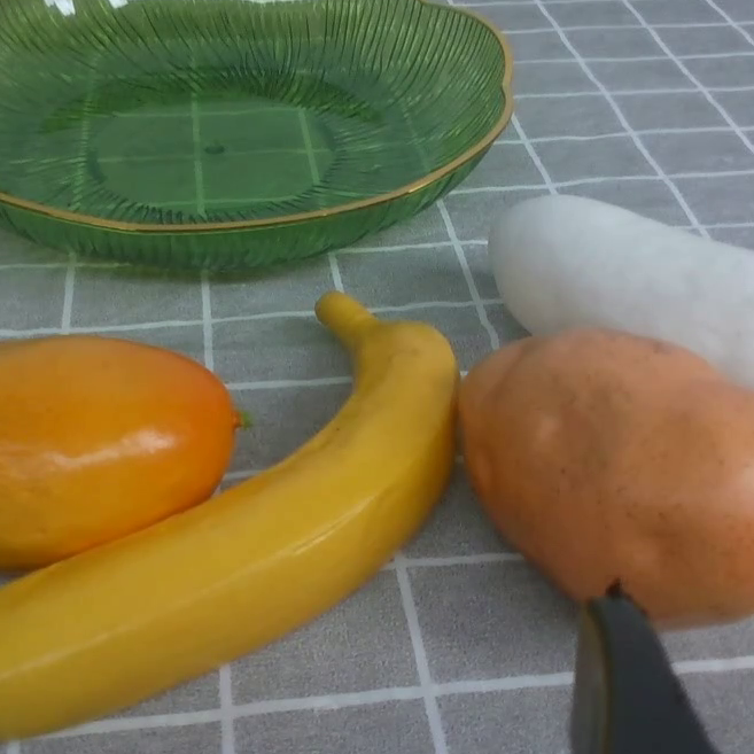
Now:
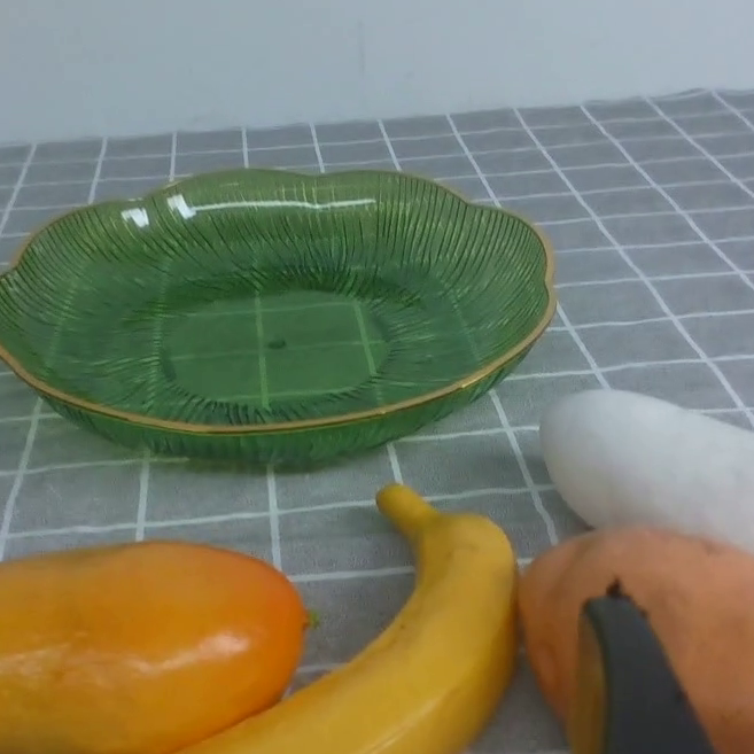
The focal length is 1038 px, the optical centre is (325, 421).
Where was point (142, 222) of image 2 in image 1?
[68, 10]
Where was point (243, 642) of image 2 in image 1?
[169, 438]
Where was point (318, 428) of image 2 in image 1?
[255, 229]
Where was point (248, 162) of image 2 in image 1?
out of view
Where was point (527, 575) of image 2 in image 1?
[468, 380]
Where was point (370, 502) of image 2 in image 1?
[308, 312]
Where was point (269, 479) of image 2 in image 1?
[203, 286]
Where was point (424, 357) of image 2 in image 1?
[370, 167]
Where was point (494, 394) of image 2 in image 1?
[442, 206]
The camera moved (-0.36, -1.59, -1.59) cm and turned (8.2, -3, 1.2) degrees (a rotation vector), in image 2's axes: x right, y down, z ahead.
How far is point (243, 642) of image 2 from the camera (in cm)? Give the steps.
Match in image 1: (169, 438)
Lens distortion: small
Without the rotation = (169, 438) rotated by (-8.2, 3, -1.2) degrees = (225, 590)
Disparity in y = 590 - 642 = -52 px
Pixels from centre = 590 - 421 = 169 px
Depth = (focal length · move down - pixels from centre · move ahead) / disparity = (1038 · (-1.59) - 169 · (-1.59)) / (-52) = (-1650.42 - (-268.71)) / (-52) = -1381.71 / (-52) = 26.6 cm
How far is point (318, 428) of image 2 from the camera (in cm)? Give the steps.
Match in image 1: (255, 229)
Lens distortion: small
Without the rotation = (255, 229) rotated by (-8.2, 3, -1.2) degrees = (308, 381)
Disparity in y = 381 - 428 = -47 px
Pixels from centre = 381 - 421 = -40 px
Depth = (focal length · move down - pixels from centre · move ahead) / disparity = (1038 · (-1.59) - (-40) · (-1.59)) / (-47) = (-1650.42 - 63.6) / (-47) = -1714.02 / (-47) = 36.5 cm
